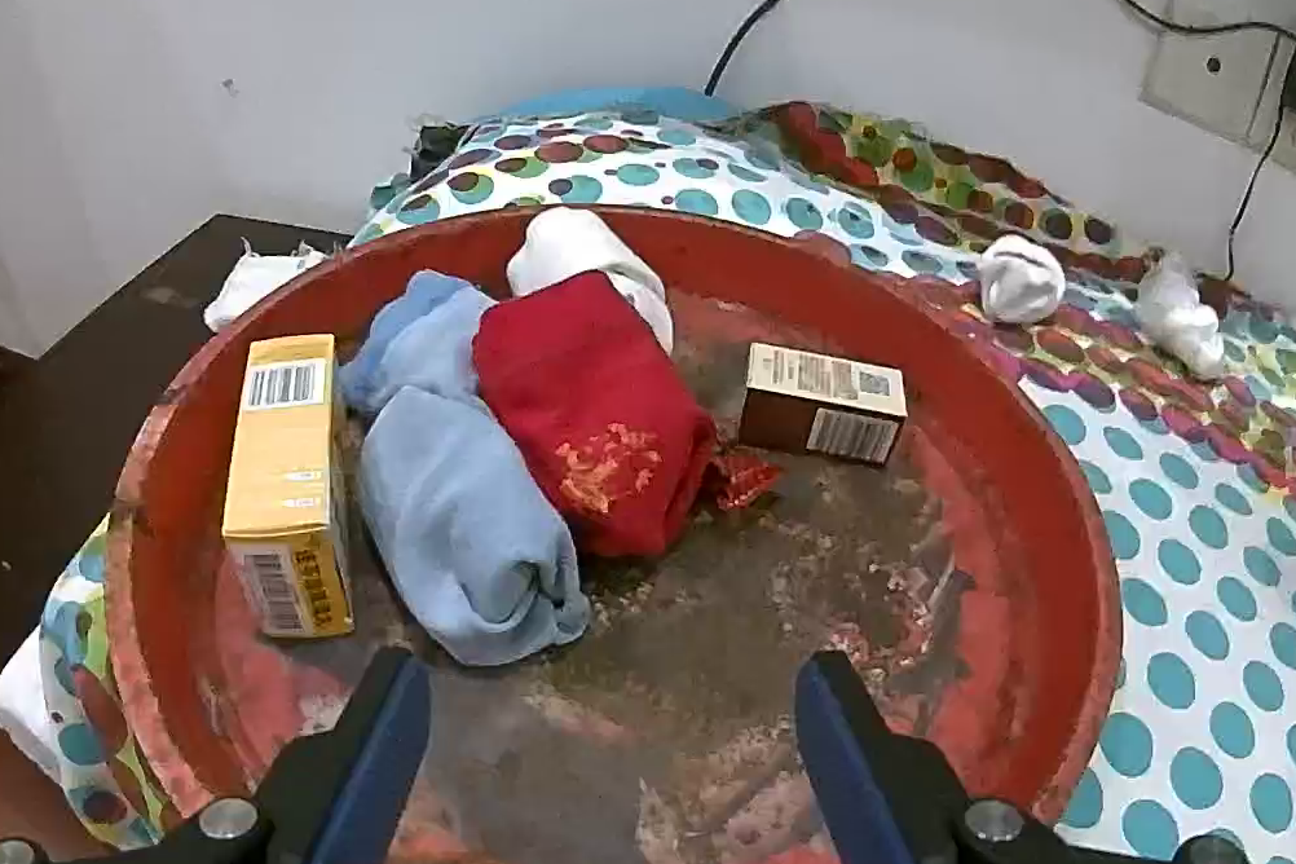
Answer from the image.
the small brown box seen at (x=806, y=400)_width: 37 millimetres
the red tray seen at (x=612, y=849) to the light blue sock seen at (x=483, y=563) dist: 83 millimetres
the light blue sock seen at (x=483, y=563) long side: 85 millimetres
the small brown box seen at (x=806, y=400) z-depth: 283 millimetres
